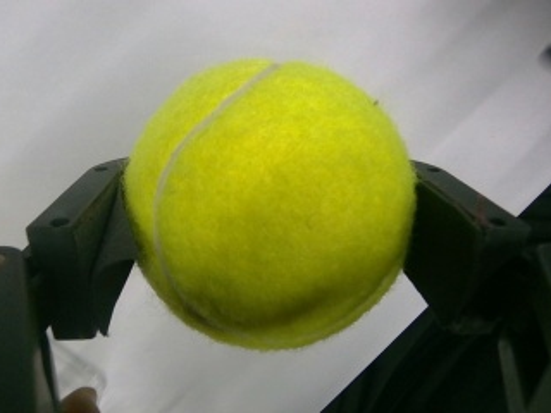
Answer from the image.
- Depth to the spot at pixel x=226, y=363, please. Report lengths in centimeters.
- approx. 22.4 cm
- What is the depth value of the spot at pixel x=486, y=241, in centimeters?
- approx. 7.7 cm
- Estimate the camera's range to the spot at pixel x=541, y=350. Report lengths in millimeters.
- approx. 73 mm
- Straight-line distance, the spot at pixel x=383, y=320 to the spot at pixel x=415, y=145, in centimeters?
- approx. 11.0 cm
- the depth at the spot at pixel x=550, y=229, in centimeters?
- approx. 25.7 cm
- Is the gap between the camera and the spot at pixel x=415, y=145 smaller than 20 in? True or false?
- true
